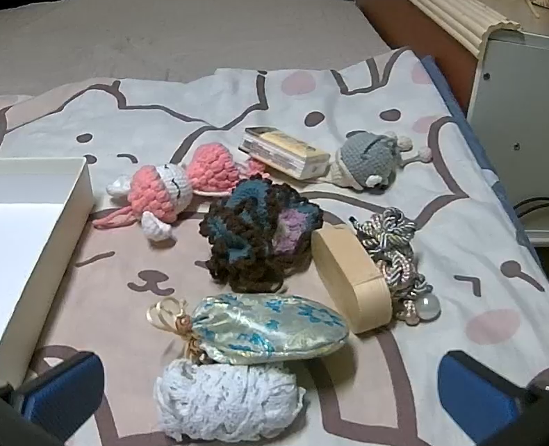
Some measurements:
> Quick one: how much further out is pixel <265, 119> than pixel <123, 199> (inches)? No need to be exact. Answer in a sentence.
Measured from the camera, pixel <265, 119> sits behind pixel <123, 199> by 5 inches.
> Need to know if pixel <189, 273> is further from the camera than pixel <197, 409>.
Yep.
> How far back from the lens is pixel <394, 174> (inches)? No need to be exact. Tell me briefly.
The camera depth at pixel <394, 174> is 19 inches.
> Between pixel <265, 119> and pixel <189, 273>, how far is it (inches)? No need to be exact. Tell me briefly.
The estimated distance from pixel <265, 119> to pixel <189, 273> is 10 inches.
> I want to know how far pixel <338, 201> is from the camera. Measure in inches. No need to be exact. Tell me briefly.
Pixel <338, 201> is at a depth of 18 inches.
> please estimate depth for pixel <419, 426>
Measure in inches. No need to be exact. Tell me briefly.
The camera sees pixel <419, 426> at a depth of 11 inches.
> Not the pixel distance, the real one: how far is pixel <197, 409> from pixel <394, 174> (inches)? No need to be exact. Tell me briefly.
As the crow flies, pixel <197, 409> to pixel <394, 174> is 12 inches.
